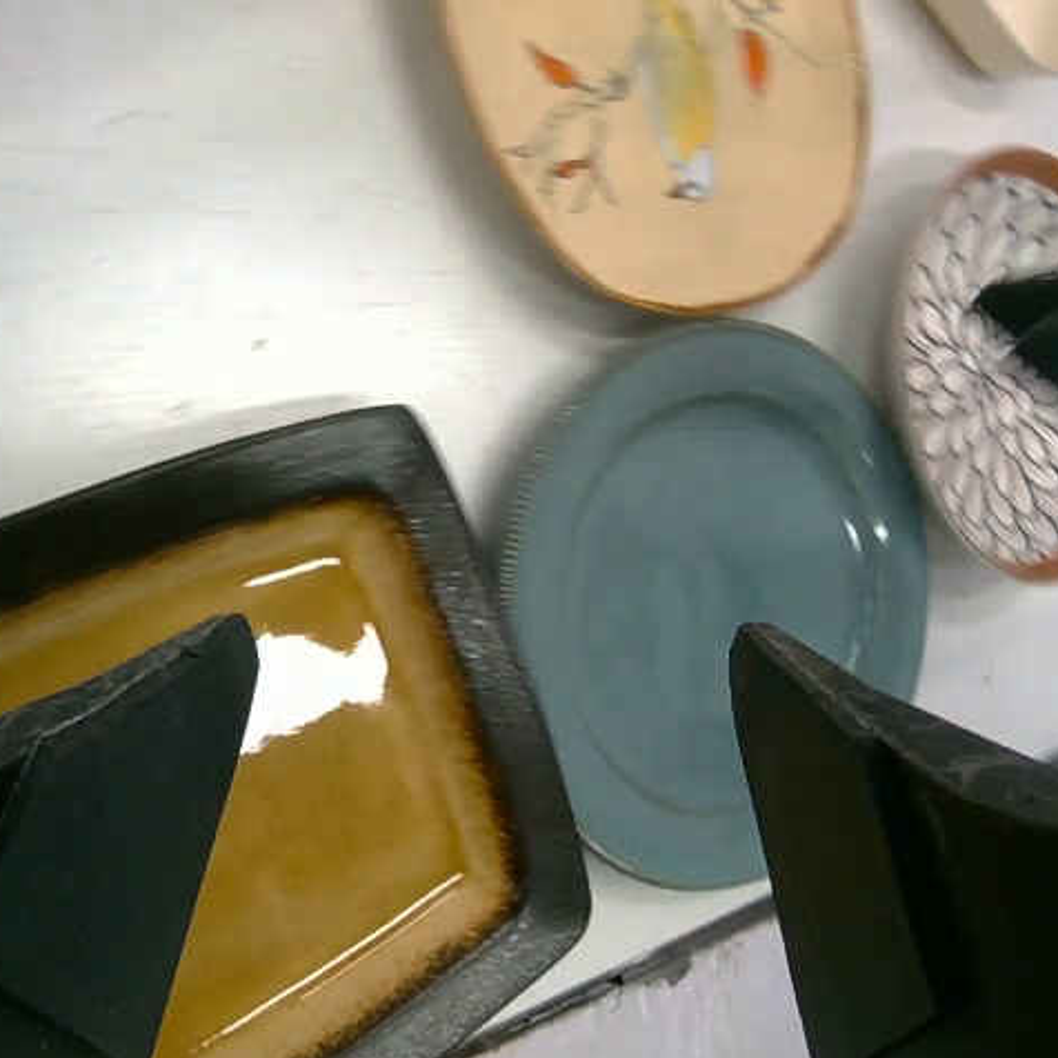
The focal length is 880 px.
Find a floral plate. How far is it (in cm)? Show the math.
Location: (1027, 478)
Edges: (1001, 152), (1026, 580)
Size in pixels = √((1026 - 1001)² + (580 - 152)²) = 429 px
Actual size ≈ 19.9 cm
Depth = focal length × actual size / size in pixels = 880 × 19.9 / 429 = 40.8 cm
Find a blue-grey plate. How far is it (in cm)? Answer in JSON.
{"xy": [725, 487], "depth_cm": 35.1}
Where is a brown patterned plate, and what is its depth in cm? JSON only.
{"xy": [676, 143], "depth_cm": 33.5}
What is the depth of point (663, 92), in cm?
33.1
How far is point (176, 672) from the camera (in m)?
0.12
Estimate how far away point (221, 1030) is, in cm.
25.4
